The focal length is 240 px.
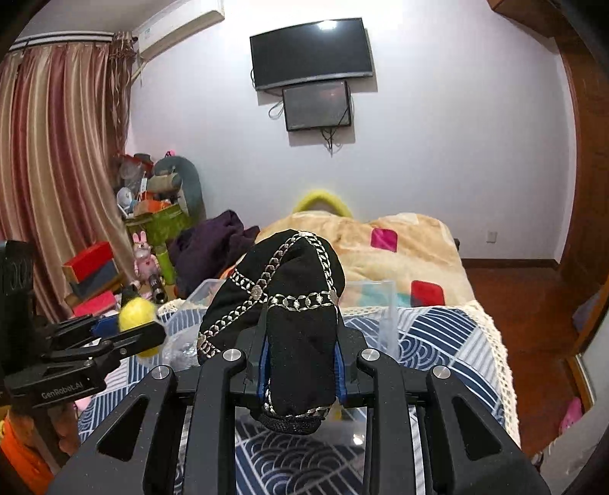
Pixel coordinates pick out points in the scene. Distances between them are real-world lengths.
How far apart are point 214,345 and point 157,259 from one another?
1.11 m

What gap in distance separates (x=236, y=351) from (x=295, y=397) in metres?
0.03

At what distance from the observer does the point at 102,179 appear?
1263 mm

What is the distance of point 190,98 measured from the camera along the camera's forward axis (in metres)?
1.40

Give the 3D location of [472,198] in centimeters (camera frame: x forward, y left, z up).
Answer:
(128.4, -114.2, 33.8)

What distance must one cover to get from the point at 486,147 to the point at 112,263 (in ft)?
7.55

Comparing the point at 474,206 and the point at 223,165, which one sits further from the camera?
the point at 223,165

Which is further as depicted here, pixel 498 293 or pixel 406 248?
pixel 498 293

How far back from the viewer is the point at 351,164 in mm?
1411

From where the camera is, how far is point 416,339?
23.5 centimetres

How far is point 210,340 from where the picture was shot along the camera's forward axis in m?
0.11

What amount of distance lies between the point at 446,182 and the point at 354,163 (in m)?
0.63

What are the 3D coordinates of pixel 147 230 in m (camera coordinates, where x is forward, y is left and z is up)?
(1.377, 1.085, 0.124)

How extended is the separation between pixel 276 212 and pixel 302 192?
239mm

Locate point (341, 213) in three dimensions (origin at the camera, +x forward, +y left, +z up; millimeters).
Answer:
(1537, -243, 227)

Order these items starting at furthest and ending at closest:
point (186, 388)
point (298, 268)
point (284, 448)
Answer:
1. point (284, 448)
2. point (298, 268)
3. point (186, 388)

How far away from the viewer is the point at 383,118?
123.2 cm

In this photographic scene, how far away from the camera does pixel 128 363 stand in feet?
0.88

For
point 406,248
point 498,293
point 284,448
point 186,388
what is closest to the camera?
point 186,388

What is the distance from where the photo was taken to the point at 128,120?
59.31 inches

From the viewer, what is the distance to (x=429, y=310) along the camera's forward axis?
0.27 meters

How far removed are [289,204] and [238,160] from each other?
49.0 cm

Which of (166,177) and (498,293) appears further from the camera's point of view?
(166,177)
